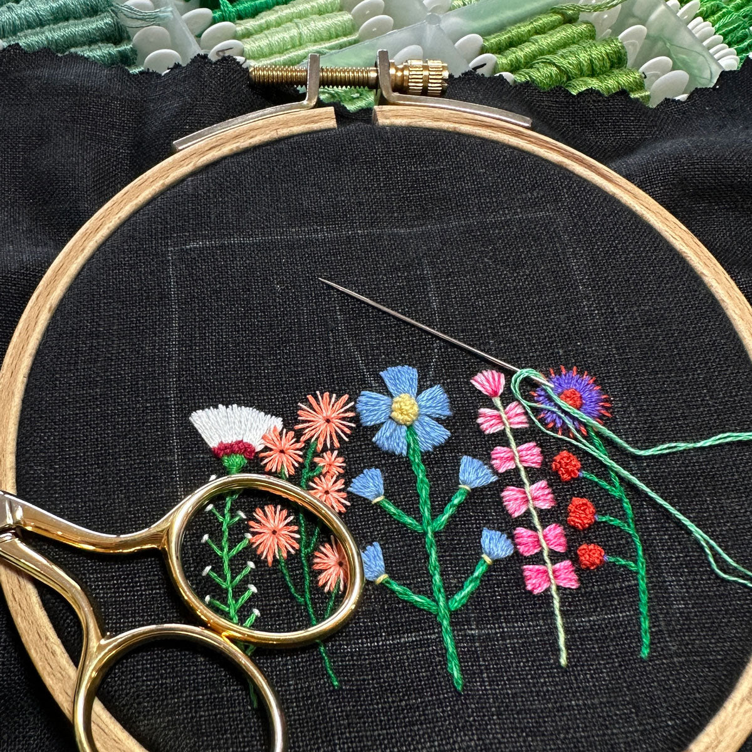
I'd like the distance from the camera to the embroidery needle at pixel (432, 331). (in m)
About 0.183m from the camera.
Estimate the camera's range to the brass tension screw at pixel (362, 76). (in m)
Around 0.210m.
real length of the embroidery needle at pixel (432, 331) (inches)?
I'd guess 1.7in.
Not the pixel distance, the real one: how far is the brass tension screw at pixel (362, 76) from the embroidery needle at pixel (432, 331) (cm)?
My estimate is 5.8cm.
